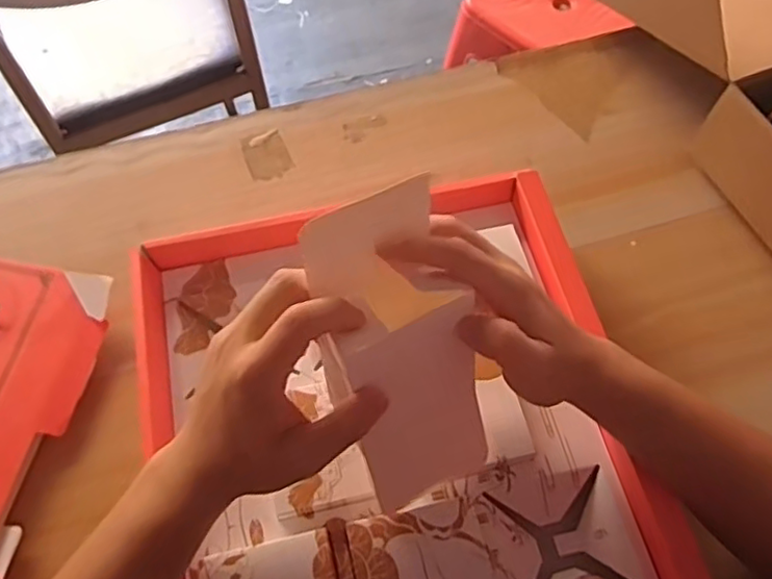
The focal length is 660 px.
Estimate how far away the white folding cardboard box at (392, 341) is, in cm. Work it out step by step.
Edge pixels: (349, 203), (453, 479)
Real size: about 17.3 cm
Size in the image = sqrt((453 - 349)^2 + (479 - 203)^2) = 295 px
Distance from the camera = focal length * real size / size in the image = 660 * 17.3 / 295 = 38.7 cm
